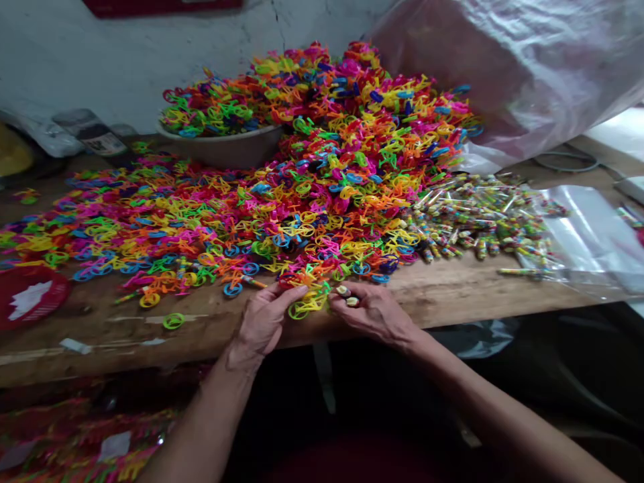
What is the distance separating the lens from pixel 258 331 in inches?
9.04

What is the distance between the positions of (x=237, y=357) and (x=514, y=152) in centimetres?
64.2

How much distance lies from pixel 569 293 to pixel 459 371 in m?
0.30

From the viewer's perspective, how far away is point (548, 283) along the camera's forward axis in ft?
1.17

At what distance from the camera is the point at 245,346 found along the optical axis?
224mm

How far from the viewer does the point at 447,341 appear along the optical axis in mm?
614

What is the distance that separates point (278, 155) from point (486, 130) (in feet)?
1.53

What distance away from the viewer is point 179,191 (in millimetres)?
483

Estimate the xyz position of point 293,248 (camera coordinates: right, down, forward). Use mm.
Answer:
(-52, 16, 385)

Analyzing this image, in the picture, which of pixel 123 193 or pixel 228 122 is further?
pixel 123 193

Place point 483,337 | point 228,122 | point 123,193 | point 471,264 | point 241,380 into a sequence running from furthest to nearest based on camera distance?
1. point 483,337
2. point 123,193
3. point 228,122
4. point 471,264
5. point 241,380

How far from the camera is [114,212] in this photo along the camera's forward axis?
1.482 feet

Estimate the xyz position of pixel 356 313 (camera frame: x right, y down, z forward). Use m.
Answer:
(0.040, 0.113, 0.251)

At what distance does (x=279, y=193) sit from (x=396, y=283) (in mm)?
314

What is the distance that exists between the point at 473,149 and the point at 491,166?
0.06 meters

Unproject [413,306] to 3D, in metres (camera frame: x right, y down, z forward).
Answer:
(0.148, 0.140, 0.344)

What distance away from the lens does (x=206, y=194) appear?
19.03 inches

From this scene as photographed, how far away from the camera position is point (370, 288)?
0.27 metres

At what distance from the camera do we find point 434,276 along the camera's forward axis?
1.223ft

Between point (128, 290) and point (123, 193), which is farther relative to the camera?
point (123, 193)

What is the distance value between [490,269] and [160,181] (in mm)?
775

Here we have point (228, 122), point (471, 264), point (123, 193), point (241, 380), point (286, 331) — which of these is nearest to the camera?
point (241, 380)

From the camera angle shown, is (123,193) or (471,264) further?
(123,193)
